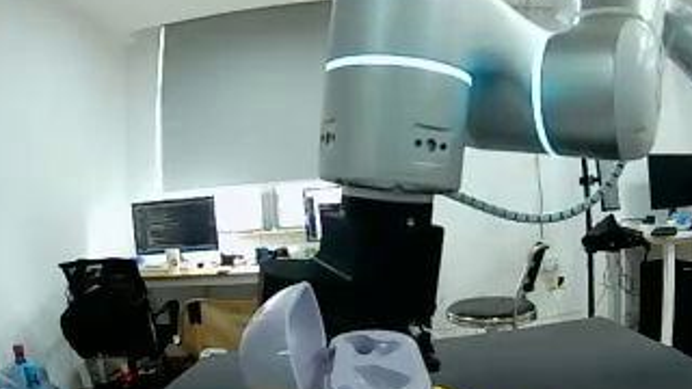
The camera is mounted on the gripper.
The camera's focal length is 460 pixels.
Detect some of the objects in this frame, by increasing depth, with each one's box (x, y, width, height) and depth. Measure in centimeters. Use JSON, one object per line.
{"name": "black office chair", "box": [445, 242, 104, 89], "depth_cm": 169.6}
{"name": "computer monitor", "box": [132, 197, 86, 58], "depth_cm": 267.2}

